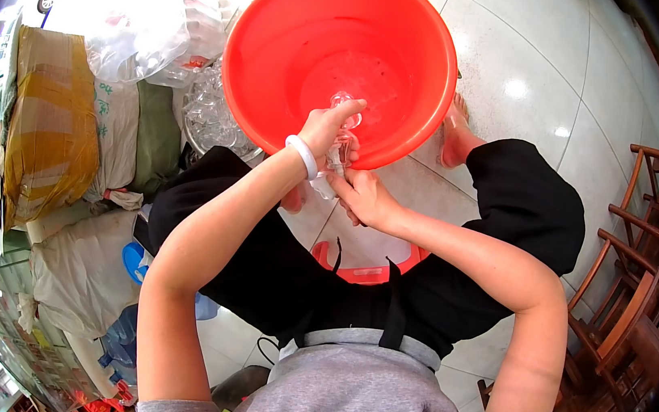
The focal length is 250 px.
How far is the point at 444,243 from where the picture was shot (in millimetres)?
255

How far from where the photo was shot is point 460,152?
49.8 cm

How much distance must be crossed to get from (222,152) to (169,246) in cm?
27.9

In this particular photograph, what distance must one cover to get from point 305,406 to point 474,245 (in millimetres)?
240

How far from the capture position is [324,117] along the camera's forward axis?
28.5 cm

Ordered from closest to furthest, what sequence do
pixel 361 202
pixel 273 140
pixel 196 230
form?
1. pixel 196 230
2. pixel 361 202
3. pixel 273 140

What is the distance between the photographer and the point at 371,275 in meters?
0.538

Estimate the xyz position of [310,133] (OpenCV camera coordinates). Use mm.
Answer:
(-21, -84, 280)

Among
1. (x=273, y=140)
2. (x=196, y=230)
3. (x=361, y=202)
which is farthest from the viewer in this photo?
(x=273, y=140)

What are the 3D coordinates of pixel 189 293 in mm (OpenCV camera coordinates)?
(-152, 94, 226)

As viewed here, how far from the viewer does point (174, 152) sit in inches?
26.65

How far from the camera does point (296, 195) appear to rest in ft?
2.089

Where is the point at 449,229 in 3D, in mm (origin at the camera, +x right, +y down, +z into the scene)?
(137, 25, 258)

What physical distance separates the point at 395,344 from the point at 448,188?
49.2 centimetres

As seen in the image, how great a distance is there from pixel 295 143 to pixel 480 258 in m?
0.244

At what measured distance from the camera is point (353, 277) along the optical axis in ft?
1.744

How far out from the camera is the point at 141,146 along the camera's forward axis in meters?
0.564

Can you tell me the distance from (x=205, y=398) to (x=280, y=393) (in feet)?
0.253

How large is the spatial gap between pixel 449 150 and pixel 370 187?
0.360 meters

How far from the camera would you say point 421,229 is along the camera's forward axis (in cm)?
26.9

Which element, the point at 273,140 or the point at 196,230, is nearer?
the point at 196,230

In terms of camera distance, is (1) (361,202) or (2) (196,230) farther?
(1) (361,202)
